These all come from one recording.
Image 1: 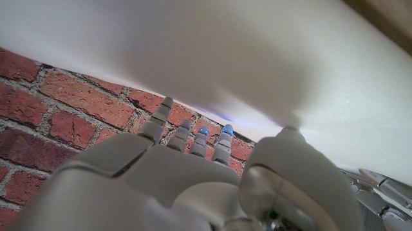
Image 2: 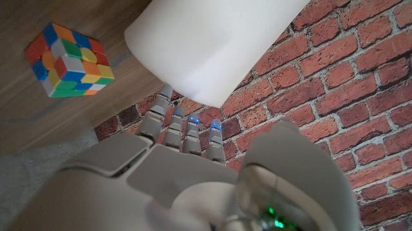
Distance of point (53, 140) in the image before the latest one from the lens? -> 0.315 m
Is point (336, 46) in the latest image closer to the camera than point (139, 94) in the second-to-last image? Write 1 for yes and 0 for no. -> 0
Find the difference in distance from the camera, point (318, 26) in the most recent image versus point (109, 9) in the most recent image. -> 0.280 m
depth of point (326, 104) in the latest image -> 0.478 m
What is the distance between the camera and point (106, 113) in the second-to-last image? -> 0.350 m
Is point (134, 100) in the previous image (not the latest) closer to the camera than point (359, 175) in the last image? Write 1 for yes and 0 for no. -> 1
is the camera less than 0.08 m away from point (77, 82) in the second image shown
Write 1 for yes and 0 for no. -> 0
